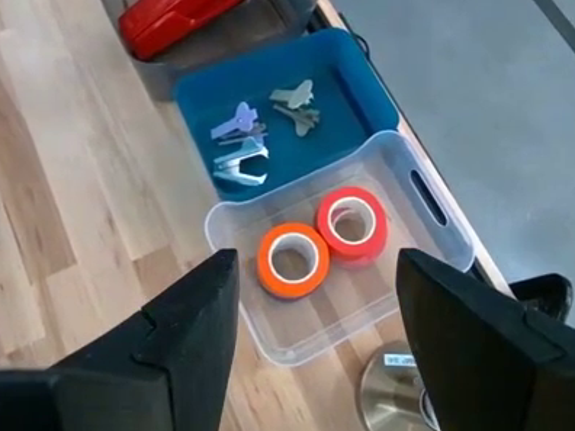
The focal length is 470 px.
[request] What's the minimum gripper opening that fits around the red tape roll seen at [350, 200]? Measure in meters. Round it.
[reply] 0.06 m
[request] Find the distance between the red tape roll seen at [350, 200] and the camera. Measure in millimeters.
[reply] 421 mm
